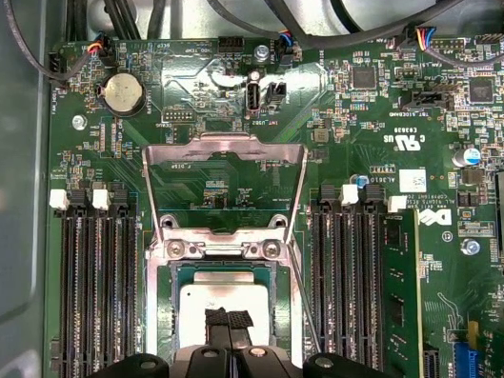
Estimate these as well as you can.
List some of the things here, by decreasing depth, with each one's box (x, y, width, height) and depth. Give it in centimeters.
black memory slot: [125, 217, 12, 139], 18.7 cm
black memory slot: [82, 217, 14, 159], 18.5 cm
black memory slot: [100, 219, 14, 148], 18.5 cm
black memory slot: [312, 212, 14, 128], 18.4 cm
metal CPU socket bracket: [143, 132, 169, 233], 18.3 cm
black memory slot: [329, 211, 15, 144], 18.1 cm
black memory slot: [353, 212, 16, 151], 18.0 cm

